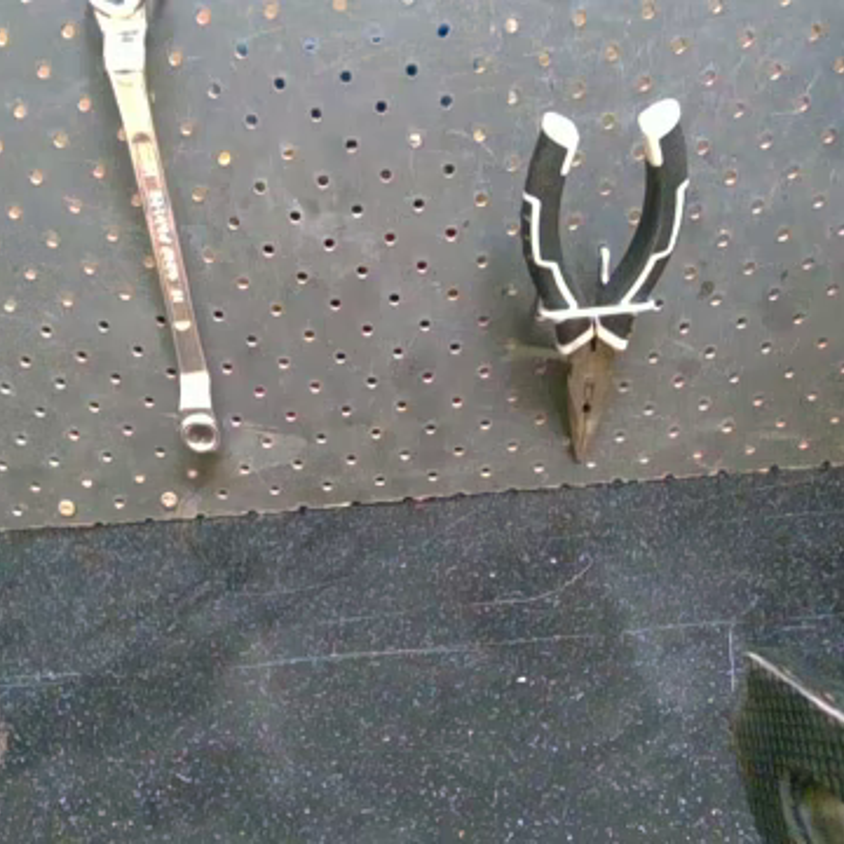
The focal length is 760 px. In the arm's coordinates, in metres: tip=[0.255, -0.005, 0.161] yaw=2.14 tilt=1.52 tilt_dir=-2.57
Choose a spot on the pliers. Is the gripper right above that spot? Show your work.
Pliers: pixel (645, 249)
Where the gripper would land: below the picture
Offset right in the picture ≈ 0.106 m
Offset up in the picture ≈ 0.237 m
Picture right, in the arm's axes = (cos(yaw), sin(yaw)) = (cos(2.14), sin(2.14)) = (-0.539, 0.842)
Picture up, in the arm's axes = (-sin(yaw), cos(yaw)) = (-0.842, -0.539)
Move = offset right × picture right + offset up × picture up = 0.106 × (-0.539, 0.842) + 0.237 × (-0.842, -0.539) = (-0.257, -0.038) m
New position = tip + move = (0.255, -0.005) + (-0.257, -0.038) = (-0.002, -0.043) m
Length of the move = √((-0.257)² + (-0.038)²) = 0.260 m
Lined up (within 0.02 m)? 0.260 ≥ 0.02, so no
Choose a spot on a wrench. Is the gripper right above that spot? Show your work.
Wrench: pixel (155, 214)
Where the gripper would land: below the picture
Offset right in the picture ≈ -0.092 m
Offset up in the picture ≈ 0.240 m
Picture right, in the arm's axes = (cos(yaw), sin(yaw)) = (cos(2.14), sin(2.14)) = (-0.539, 0.842)
Picture up, in the arm's axes = (-sin(yaw), cos(yaw)) = (-0.842, -0.539)
Move = offset right × picture right + offset up × picture up = -0.092 × (-0.539, 0.842) + 0.240 × (-0.842, -0.539) = (-0.152, -0.207) m
New position = tip + move = (0.255, -0.005) + (-0.152, -0.207) = (0.103, -0.212) m
Length of the move = √((-0.152)² + (-0.207)²) = 0.257 m
Lined up (within 0.02 m)? 0.257 ≥ 0.02, so no
